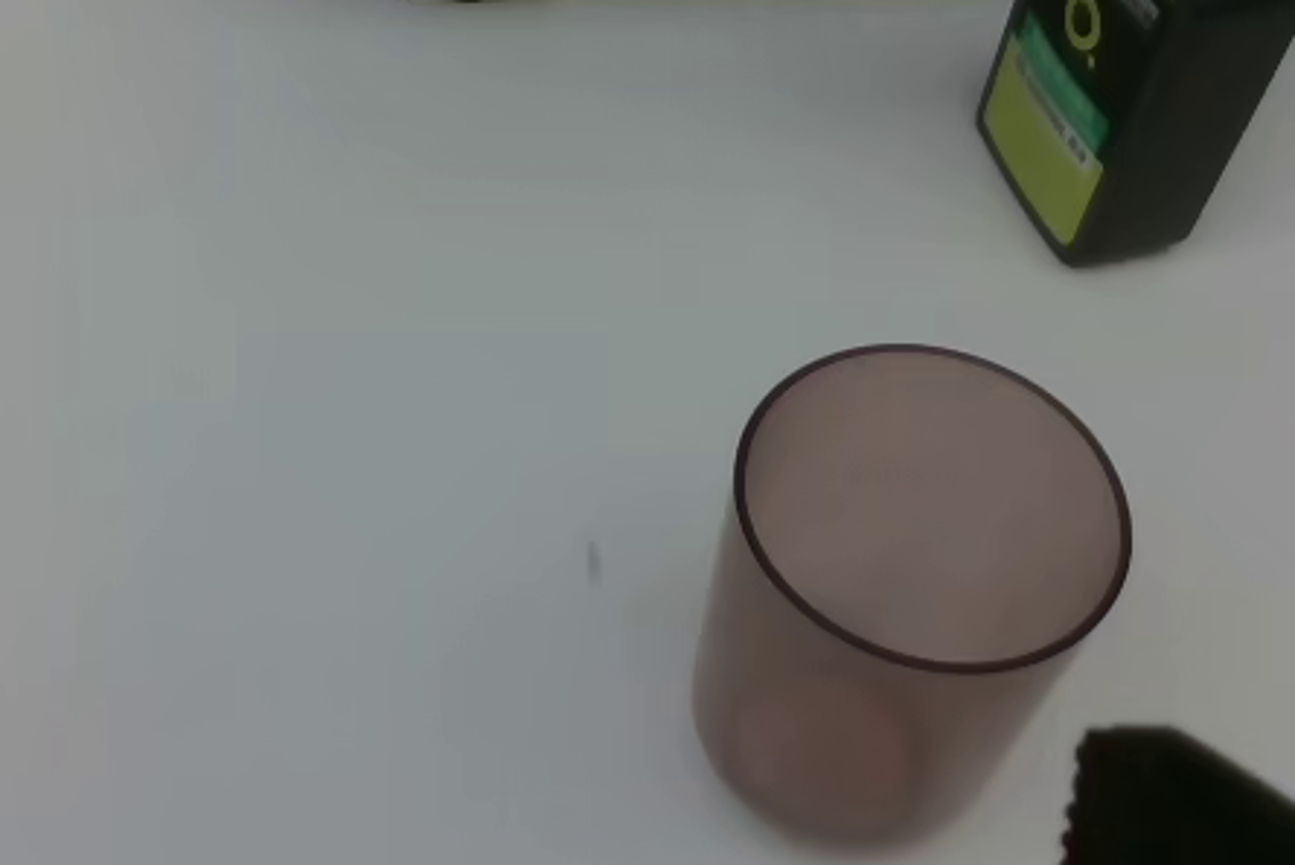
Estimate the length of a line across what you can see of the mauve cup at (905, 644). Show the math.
Physical size ≈ 9.9 cm
Edge pixels: (867, 840), (963, 354)
Apparent size = sqrt((963 - 867)^2 + (840 - 354)^2) = 495 px
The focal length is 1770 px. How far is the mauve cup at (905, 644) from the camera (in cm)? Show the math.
Distance from the camera = focal length * physical size / apparent size = 1770 * 9.9 / 495 = 35.4 cm
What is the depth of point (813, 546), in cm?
37.0
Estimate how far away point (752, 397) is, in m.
0.443
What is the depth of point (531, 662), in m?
0.395
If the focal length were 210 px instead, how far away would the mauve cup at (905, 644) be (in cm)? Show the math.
Distance from the camera = focal length * physical size / apparent size = 210 * 9.9 / 495 = 4.2 cm
